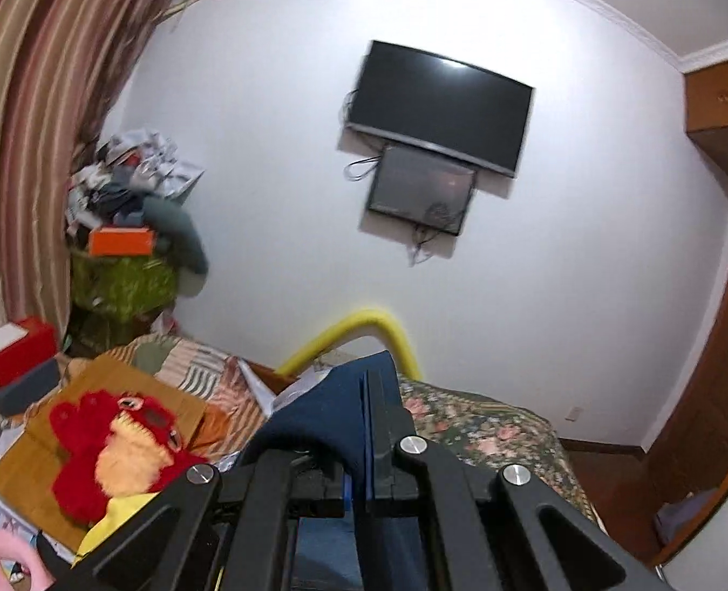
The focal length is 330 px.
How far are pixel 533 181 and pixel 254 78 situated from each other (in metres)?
1.36

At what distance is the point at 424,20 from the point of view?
1.11m

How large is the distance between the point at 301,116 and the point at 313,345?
105.9 cm

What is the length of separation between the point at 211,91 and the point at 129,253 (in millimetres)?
889

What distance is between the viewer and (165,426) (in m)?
0.48

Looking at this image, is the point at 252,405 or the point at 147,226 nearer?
the point at 252,405

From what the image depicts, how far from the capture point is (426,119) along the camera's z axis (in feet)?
3.89

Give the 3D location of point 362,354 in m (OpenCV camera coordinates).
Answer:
(-0.005, 0.273, 1.531)

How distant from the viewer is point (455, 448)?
67.6 centimetres

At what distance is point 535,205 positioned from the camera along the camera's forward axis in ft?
4.24

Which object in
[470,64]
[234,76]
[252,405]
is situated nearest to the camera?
[252,405]

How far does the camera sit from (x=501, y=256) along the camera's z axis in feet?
4.51

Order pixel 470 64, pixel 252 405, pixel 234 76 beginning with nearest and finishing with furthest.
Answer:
1. pixel 252 405
2. pixel 470 64
3. pixel 234 76

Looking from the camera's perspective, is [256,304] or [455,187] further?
[256,304]

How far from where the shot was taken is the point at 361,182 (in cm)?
135.6

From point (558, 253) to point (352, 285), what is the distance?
972mm

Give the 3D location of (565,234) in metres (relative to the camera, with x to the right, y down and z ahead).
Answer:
(0.929, -0.282, 1.309)

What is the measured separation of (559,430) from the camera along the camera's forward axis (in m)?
1.59

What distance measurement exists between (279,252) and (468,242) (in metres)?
0.84

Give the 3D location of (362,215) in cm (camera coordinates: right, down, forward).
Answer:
(-0.7, -34.1, 139.4)

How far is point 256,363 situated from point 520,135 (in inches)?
65.21

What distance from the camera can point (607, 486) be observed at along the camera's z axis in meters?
1.28
